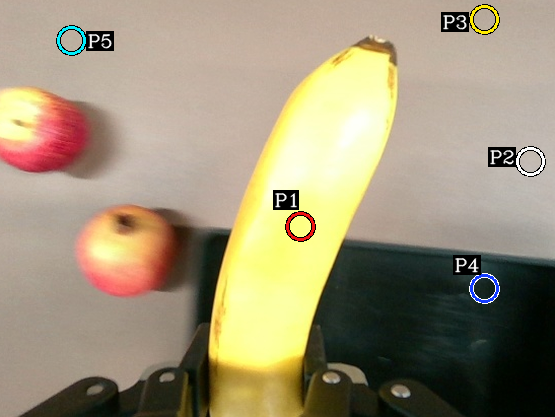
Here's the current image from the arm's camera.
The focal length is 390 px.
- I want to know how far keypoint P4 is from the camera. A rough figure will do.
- Estimated at 36 centimeters.
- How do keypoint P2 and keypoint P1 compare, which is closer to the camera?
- It looks like keypoint P1 is nearer.
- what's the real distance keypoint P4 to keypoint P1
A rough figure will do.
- Around 31 centimeters.
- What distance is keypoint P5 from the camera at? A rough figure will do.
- Close to 38 centimeters.
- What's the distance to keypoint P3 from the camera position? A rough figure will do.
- The depth is 35 centimeters.
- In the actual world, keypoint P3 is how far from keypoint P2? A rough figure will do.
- Looks like 14 centimeters.
